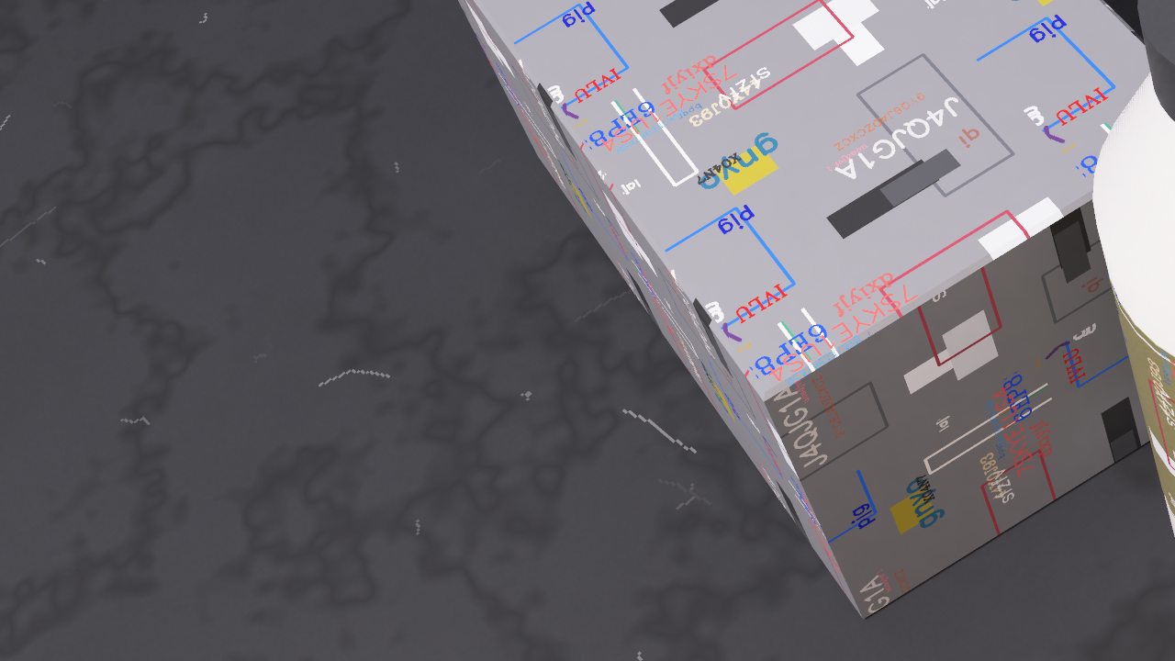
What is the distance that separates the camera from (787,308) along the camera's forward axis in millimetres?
372

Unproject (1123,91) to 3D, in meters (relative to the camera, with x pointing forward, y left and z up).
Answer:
(0.376, -0.079, 0.035)

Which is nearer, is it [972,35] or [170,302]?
[972,35]

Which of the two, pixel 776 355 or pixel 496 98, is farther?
pixel 496 98

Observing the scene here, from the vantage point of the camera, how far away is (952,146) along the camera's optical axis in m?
0.380

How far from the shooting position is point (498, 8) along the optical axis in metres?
0.428

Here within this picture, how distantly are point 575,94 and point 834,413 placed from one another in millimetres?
73

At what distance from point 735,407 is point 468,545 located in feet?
0.211

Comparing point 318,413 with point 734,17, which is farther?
point 318,413

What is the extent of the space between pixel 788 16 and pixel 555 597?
108mm

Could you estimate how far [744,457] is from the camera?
441 mm

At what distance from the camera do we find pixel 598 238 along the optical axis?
47.2 centimetres

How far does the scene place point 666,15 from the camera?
1.361ft

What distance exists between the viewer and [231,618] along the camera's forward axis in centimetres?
45.5

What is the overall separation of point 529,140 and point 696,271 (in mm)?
126

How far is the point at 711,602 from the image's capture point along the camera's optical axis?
42.6cm

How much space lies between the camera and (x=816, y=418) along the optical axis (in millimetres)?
373

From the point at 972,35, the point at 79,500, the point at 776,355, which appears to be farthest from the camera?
the point at 79,500

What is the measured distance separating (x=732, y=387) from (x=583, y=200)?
0.239ft

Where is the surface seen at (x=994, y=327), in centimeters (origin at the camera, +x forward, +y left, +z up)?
(37.8, -6.1, 0.0)

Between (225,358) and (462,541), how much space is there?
0.236 ft

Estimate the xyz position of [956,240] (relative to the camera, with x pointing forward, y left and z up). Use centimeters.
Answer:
(37.0, -5.4, 1.3)

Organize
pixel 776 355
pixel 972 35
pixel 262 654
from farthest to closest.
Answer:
1. pixel 262 654
2. pixel 972 35
3. pixel 776 355
